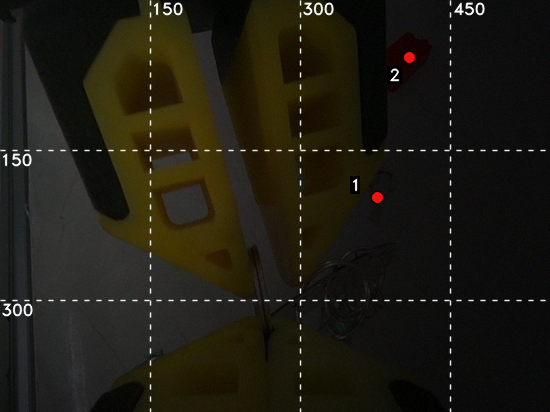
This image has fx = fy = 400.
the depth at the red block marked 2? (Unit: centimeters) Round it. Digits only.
38

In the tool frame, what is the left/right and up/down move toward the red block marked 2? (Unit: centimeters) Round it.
right by 14, up by 2

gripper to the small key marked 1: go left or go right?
right

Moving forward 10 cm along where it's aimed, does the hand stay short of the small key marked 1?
yes

